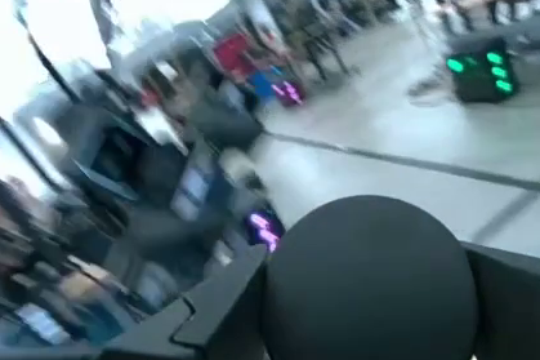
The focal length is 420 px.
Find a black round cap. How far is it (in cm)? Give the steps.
Position in the image: (369, 316)
Edge pixels: (263, 309), (477, 309)
Size in the image = 477 - 263 = 214 px
Real size ~ 4.4 cm
Distance from the camera = focal length * real size / size in the image = 420 * 4.4 / 214 = 8.6 cm
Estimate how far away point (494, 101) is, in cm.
344.8
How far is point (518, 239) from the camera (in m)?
1.97
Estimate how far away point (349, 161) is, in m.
3.80
